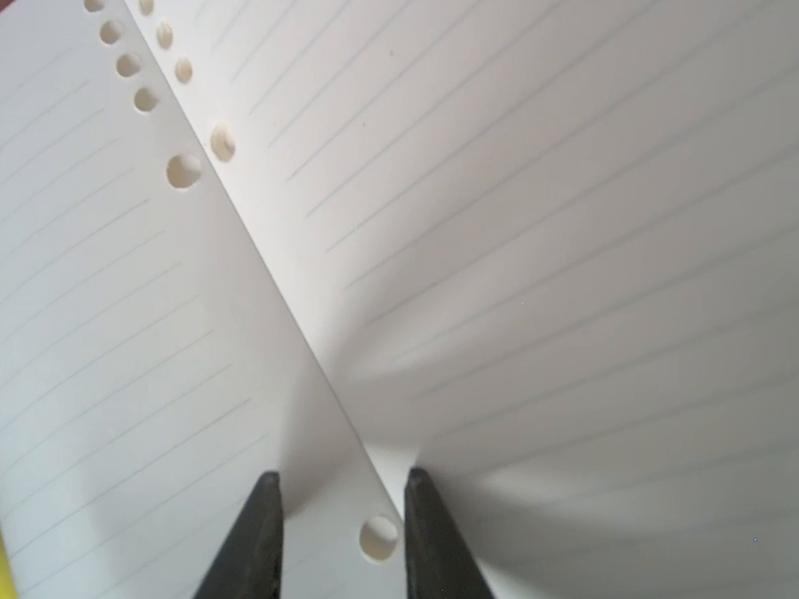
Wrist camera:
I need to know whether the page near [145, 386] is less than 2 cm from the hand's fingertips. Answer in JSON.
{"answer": false}
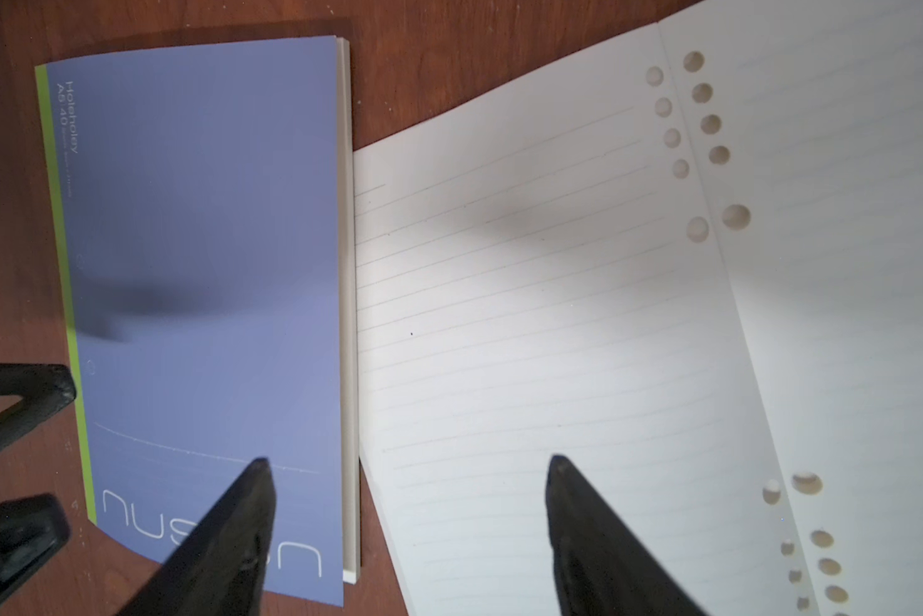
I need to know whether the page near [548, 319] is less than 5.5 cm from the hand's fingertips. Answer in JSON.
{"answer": false}
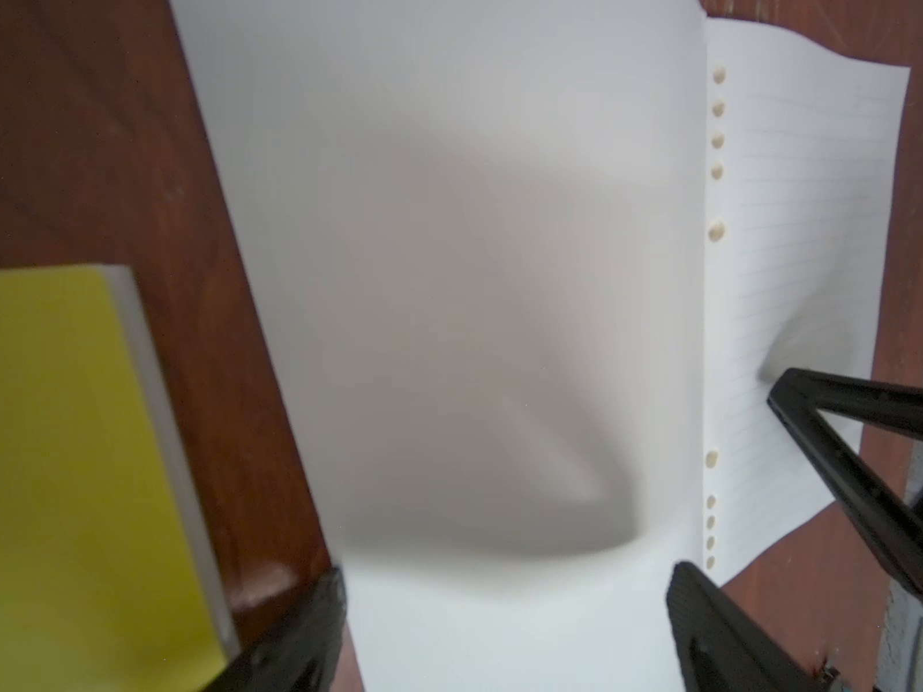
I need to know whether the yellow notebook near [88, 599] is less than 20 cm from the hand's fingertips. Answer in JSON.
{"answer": true}
